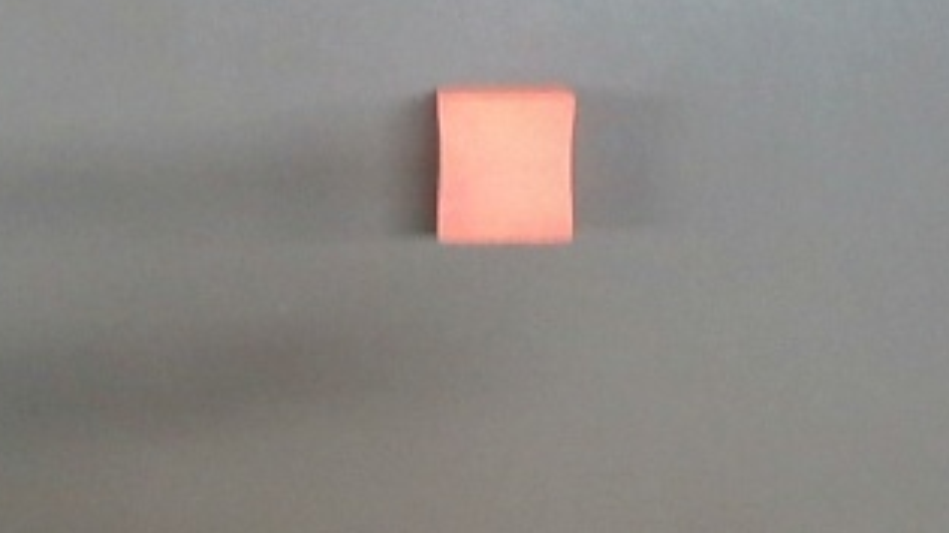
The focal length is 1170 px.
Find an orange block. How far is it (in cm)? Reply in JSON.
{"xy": [501, 134], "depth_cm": 52.8}
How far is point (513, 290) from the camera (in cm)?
56.1
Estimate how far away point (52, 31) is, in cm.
54.4
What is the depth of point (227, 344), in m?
0.568
